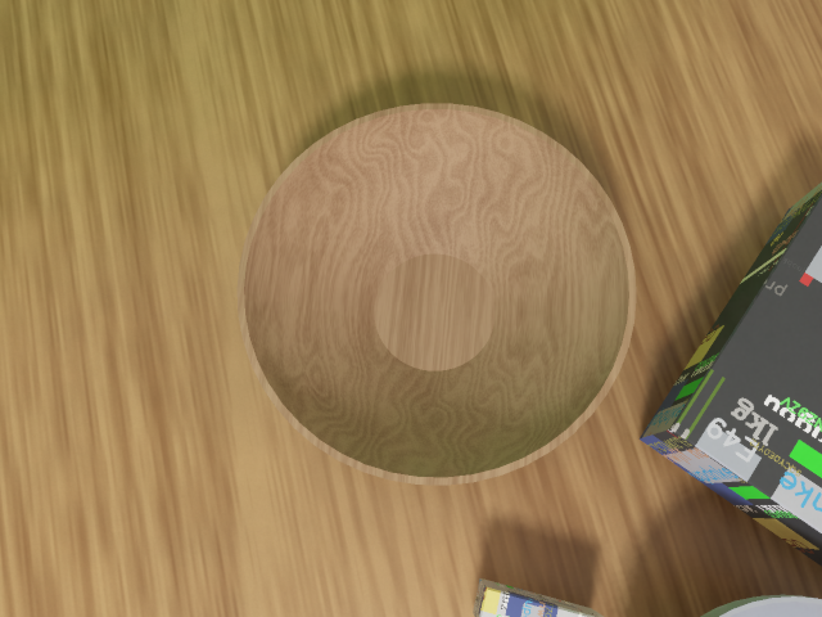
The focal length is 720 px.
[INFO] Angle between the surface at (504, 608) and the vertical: 90 deg
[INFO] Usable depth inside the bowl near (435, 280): 0.05 meters
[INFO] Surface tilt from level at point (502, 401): 40 deg
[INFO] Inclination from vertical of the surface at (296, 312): 47 deg
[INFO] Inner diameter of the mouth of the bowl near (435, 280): 0.17 meters
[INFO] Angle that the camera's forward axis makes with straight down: 15 deg
